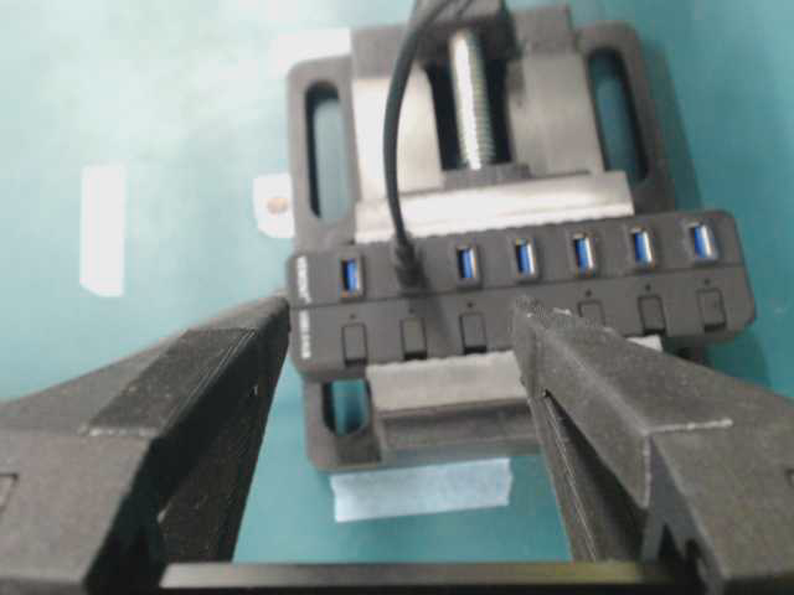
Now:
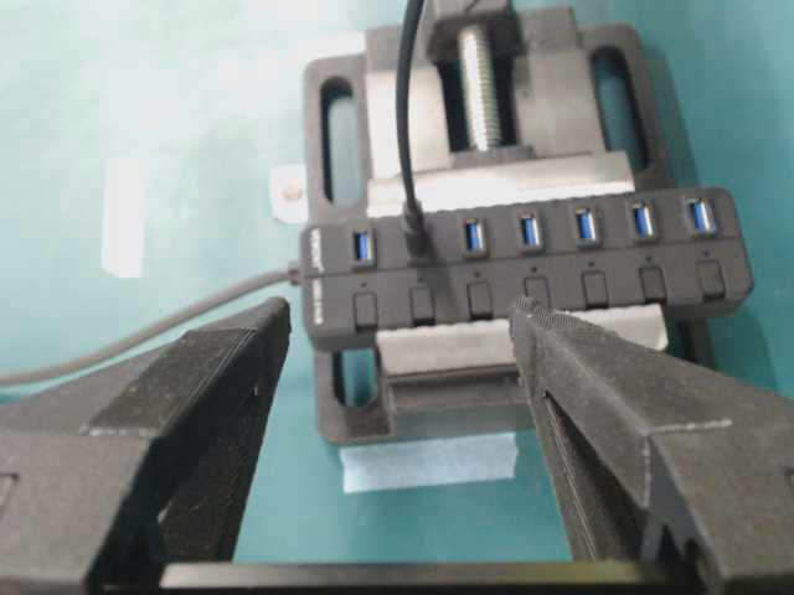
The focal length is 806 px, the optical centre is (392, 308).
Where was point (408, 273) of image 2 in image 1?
[399, 304]
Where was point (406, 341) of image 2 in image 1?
[397, 375]
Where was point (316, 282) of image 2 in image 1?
[303, 313]
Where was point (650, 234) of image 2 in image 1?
[649, 261]
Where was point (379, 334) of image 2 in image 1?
[368, 368]
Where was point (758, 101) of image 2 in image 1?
[760, 105]
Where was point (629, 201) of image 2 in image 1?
[628, 225]
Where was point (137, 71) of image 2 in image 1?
[112, 73]
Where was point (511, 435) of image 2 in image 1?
[506, 461]
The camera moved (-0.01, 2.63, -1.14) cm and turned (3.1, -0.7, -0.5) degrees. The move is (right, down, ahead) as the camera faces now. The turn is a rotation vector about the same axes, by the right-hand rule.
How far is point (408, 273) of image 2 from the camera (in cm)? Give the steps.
Same point in image 1: (399, 304)
Lens distortion: small
Corrected for the turn = (399, 304) rotated by (-3.1, 0.7, 0.5) degrees = (409, 348)
Disparity in y = 348 - 273 = 75 px
Pixels from centre = 348 - 308 = 40 px
Depth = (focal length × move down - pixels from centre × move ahead) / disparity = (806 × 2.63 - 40 × (-1.14)) / 75 = (2119.78 - (-45.6)) / 75 = 2165.38 / 75 = 28.9 cm
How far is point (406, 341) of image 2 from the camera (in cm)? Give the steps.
Same point in image 1: (397, 375)
Lens distortion: small
Corrected for the turn = (397, 375) rotated by (-3.1, 0.7, 0.5) degrees = (406, 419)
Disparity in y = 419 - 341 = 78 px
Pixels from centre = 419 - 308 = 111 px
Depth = (focal length × move down - pixels from centre × move ahead) / disparity = (806 × 2.63 - 111 × (-1.14)) / 78 = (2119.78 - (-126.54)) / 78 = 2246.32 / 78 = 28.8 cm
